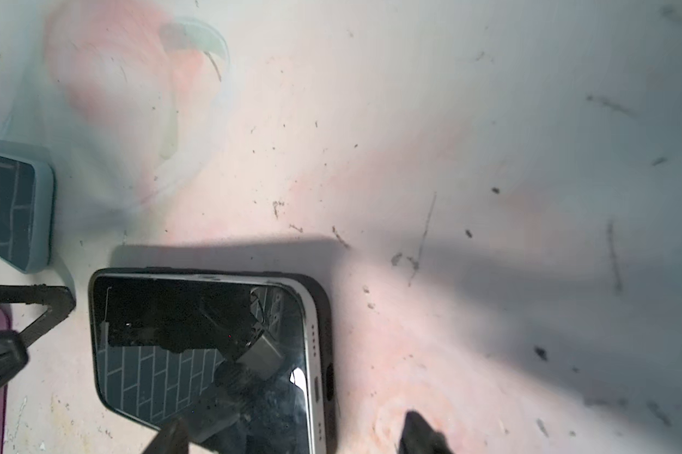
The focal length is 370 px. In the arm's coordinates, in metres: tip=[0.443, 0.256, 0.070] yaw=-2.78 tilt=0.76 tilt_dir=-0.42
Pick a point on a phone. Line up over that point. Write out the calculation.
Phone: at (212, 345)
Spot straight below the gripper: (359, 374)
Error right in the picture ≈ -0.058 m
Error up in the picture ≈ 0.005 m
Picture right, in the arm's axes = (cos(yaw), sin(yaw)) = (cos(-2.78), sin(-2.78)) = (-0.935, -0.354)
Picture up, in the arm's axes = (-sin(yaw), cos(yaw)) = (0.354, -0.935)
Move = error right × picture right + error up × picture up = -0.058 × (-0.935, -0.354) + 0.005 × (0.354, -0.935) = (0.056, 0.016) m
Goal = tip + move = (0.443, 0.256) + (0.056, 0.016) = (0.499, 0.272) m
Distance to move = √(0.056² + 0.016²) = 0.058 m
Lined up already (within 0.02 m)? 0.058 ≥ 0.02, so no
